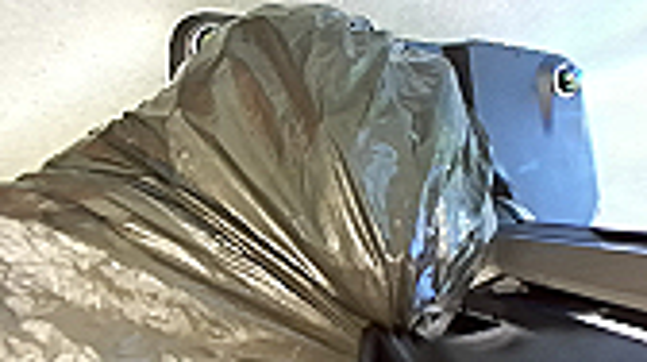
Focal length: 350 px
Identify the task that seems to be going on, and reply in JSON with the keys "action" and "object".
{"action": "gripping", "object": "plastic bag"}
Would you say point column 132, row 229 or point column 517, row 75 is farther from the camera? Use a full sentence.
Checking point column 132, row 229 against point column 517, row 75, the farther from the camera turns out to be point column 517, row 75.
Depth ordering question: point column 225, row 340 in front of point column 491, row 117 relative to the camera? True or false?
true
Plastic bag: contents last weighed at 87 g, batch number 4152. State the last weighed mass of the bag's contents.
87 g
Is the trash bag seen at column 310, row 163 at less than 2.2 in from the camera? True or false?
false
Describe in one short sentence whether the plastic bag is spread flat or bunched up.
The plastic bag is bunched up.
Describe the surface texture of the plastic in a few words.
Shiny, with creases and wrinkles
